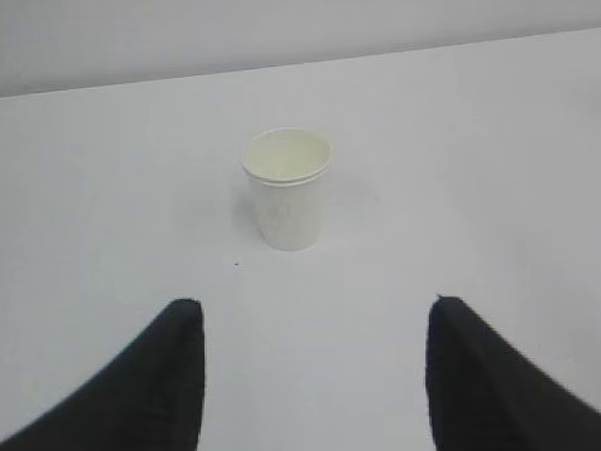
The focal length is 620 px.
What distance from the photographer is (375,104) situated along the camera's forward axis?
71.1 cm

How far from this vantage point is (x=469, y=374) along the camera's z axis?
9.5 centimetres

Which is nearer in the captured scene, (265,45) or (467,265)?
(467,265)

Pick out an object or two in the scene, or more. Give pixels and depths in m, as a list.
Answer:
- paper cup (287,187): 0.481 m

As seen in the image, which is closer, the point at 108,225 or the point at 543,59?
the point at 108,225

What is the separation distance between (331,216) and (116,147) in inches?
10.11

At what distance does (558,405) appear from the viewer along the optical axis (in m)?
0.08

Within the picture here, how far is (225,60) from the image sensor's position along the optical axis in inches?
31.09

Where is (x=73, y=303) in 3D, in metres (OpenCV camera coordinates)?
(-0.183, 0.062, 0.506)

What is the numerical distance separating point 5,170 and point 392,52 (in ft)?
1.64

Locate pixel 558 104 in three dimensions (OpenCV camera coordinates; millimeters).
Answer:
(293, -137, 695)

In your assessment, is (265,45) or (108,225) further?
(265,45)

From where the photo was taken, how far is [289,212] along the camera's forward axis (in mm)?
504

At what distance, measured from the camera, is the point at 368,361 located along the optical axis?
45.6 centimetres

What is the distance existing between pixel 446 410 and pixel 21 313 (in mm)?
465

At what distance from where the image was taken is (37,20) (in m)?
0.71

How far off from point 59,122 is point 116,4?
0.15 m

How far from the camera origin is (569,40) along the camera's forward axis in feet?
2.65
